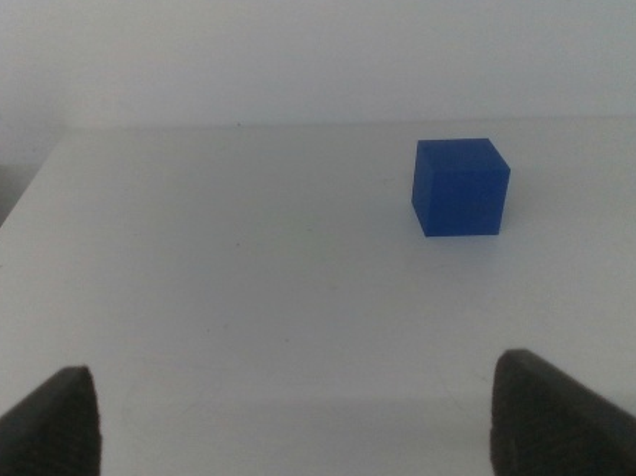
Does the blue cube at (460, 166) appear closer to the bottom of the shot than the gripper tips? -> no
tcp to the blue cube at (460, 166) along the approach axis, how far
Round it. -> about 13 inches
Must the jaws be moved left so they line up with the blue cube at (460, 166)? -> no
